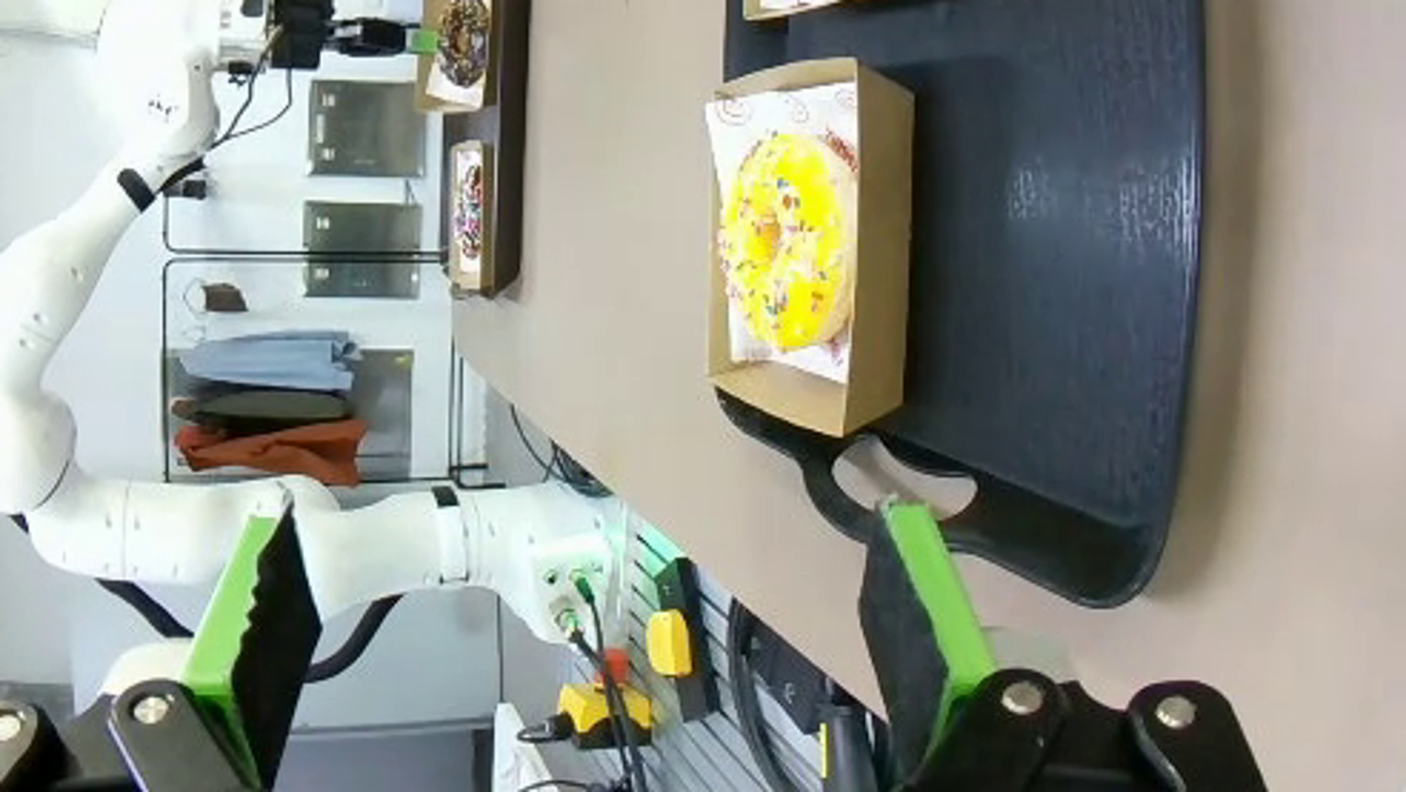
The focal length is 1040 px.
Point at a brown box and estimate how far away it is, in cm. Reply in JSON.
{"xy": [818, 404], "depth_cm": 39.9}
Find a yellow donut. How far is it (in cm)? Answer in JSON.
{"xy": [793, 204], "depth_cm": 41.3}
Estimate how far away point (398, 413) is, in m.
4.407
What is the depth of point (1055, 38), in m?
0.312
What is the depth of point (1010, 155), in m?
0.335
